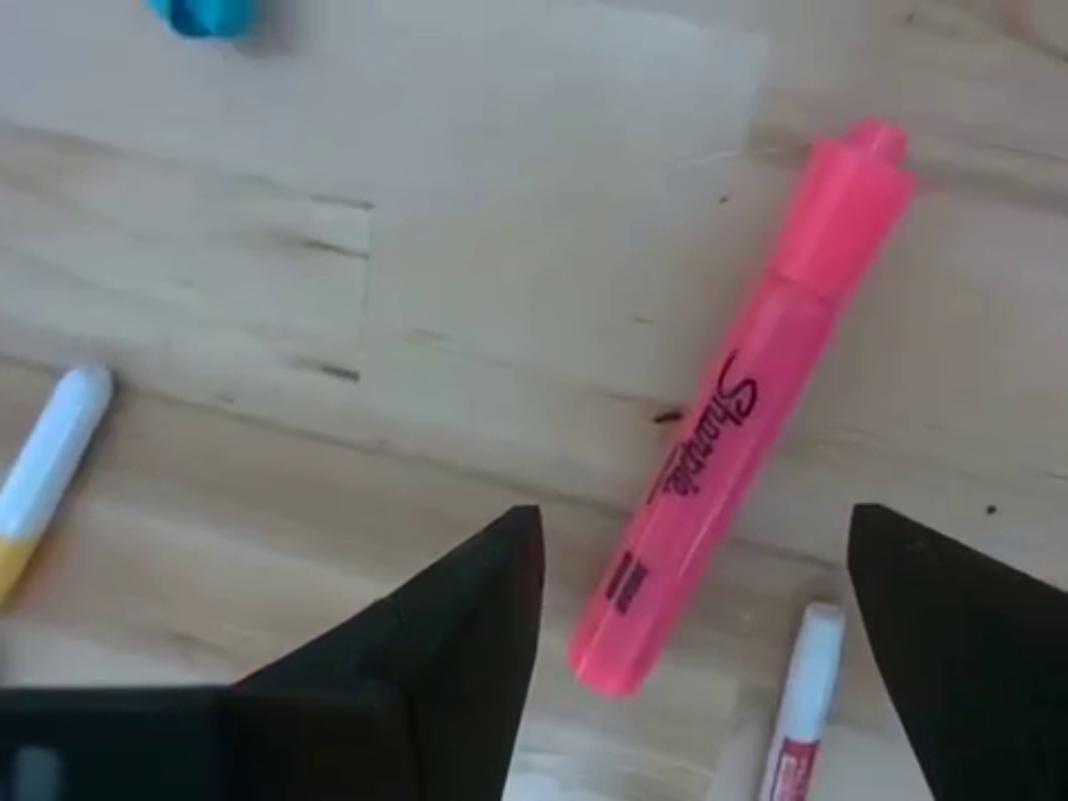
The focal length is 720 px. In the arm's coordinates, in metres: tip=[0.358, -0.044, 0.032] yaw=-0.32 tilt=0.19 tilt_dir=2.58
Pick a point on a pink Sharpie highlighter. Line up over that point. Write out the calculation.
Pink Sharpie highlighter: pixel (742, 412)
Going straight down, the gripper lands at: (711, 459)
Gap right in the picture ≈ 0.005 m
Gap up in the picture ≈ 0.009 m
Picture right, in the arm's axes = (cos(yaw), sin(yaw)) = (cos(-0.32), sin(-0.32)) = (0.949, -0.315)
Picture up, in the arm's axes = (-sin(yaw), cos(yaw)) = (0.315, 0.949)
Move = gap right * picture right + gap up * picture up = 0.005 * (0.949, -0.315) + 0.009 * (0.315, 0.949) = (0.008, 0.007) m
New position = tip + move = (0.358, -0.044) + (0.008, 0.007) = (0.366, -0.037) m
Length of the move = sqrt(0.008^2 + 0.007^2) = 0.011 m
Already lined up (within 0.02 m)? 0.011 < 0.02, so yes
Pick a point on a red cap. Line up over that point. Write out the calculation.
Red cap: pixel (797, 710)
Going straight down, the gripper lands at: (711, 459)
Gap right in the picture ≈ 0.021 m
Gap up in the picture ≈ -0.060 m
Picture right, in the arm's axes = (cos(yaw), sin(yaw)) = (cos(-0.32), sin(-0.32)) = (0.949, -0.315)
Picture up, in the arm's axes = (-sin(yaw), cos(yaw)) = (0.315, 0.949)
Move = gap right * picture right + gap up * picture up = 0.021 * (0.949, -0.315) + (-0.060) * (0.315, 0.949) = (0.001, -0.064) m
New position = tip + move = (0.358, -0.044) + (0.001, -0.064) = (0.359, -0.108) m
Length of the move = sqrt(0.001^2 + (-0.064)^2) = 0.064 m
Already lined up (within 0.02 m)? 0.064 >= 0.02, so no
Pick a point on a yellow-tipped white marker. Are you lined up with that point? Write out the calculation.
Yellow-tipped white marker: pixel (30, 495)
Going straight down, the gripper lands at: (711, 459)
Gap right in the picture ≈ -0.163 m
Gap up in the picture ≈ -0.023 m
Picture right, in the arm's axes = (cos(yaw), sin(yaw)) = (cos(-0.32), sin(-0.32)) = (0.949, -0.315)
Picture up, in the arm's axes = (-sin(yaw), cos(yaw)) = (0.315, 0.949)
Move = gap right * picture right + gap up * picture up = -0.163 * (0.949, -0.315) + (-0.023) * (0.315, 0.949) = (-0.162, 0.030) m
New position = tip + move = (0.358, -0.044) + (-0.162, 0.030) = (0.196, -0.014) m
Length of the move = sqrt((-0.162)^2 + 0.030^2) = 0.165 m
Lined up (within 0.02 m)? 0.165 >= 0.02, so no
